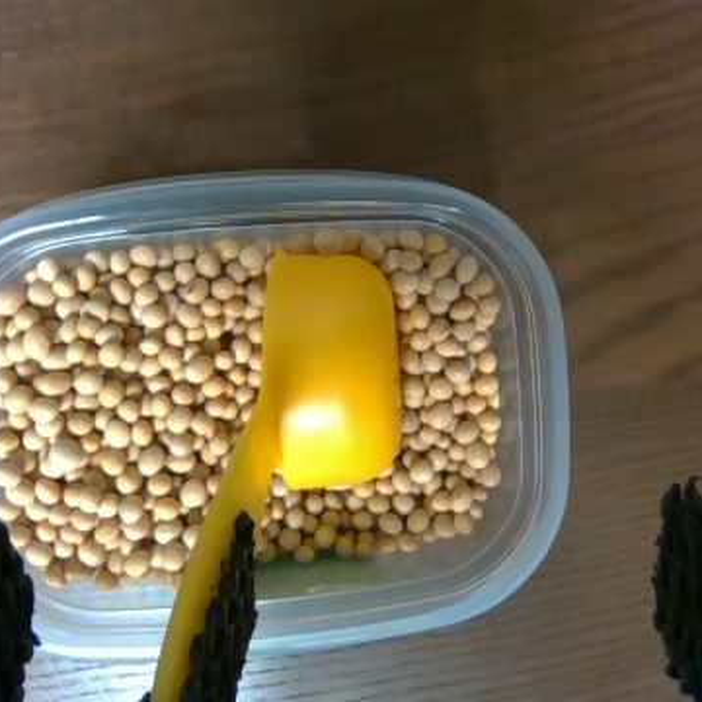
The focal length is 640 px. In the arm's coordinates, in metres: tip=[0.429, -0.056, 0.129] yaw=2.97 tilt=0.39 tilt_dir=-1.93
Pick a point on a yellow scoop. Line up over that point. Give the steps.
Yellow scoop: pixel (322, 426)
Where the gripper would land: (306, 477)
Offset right in the image: about 0.004 m
Offset up in the image: about 0.014 m
Image right, in the arm's axes = (cos(yaw), sin(yaw)) = (cos(2.97), sin(2.97)) = (-0.985, 0.171)
Image up, in the arm's axes = (-sin(yaw), cos(yaw)) = (-0.171, -0.985)
Move = offset right * image right + offset up * image up = 0.004 * (-0.985, 0.171) + 0.014 * (-0.171, -0.985) = (-0.006, -0.013) m
Goal = tip + move = (0.429, -0.056) + (-0.006, -0.013) = (0.423, -0.069) m
Distance to move = sqrt((-0.006)^2 + (-0.013)^2) = 0.014 m
Lined up before moving (within 0.02 m)? 0.014 < 0.02, so yes
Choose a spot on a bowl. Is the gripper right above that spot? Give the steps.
Bowl: pixel (336, 603)
Where the gripper would land: (306, 477)
Offset right in the image: about 0.008 m
Offset up in the image: about -0.035 m
Image right, in the arm's axes = (cos(yaw), sin(yaw)) = (cos(2.97), sin(2.97)) = (-0.985, 0.171)
Image up, in the arm's axes = (-sin(yaw), cos(yaw)) = (-0.171, -0.985)
Move = offset right * image right + offset up * image up = 0.008 * (-0.985, 0.171) + (-0.035) * (-0.171, -0.985) = (-0.002, 0.036) m
Goal = tip + move = (0.429, -0.056) + (-0.002, 0.036) = (0.427, -0.020) m
Distance to move = sqrt((-0.002)^2 + 0.036^2) = 0.036 m
Lined up (within 0.02 m)? 0.036 >= 0.02, so no
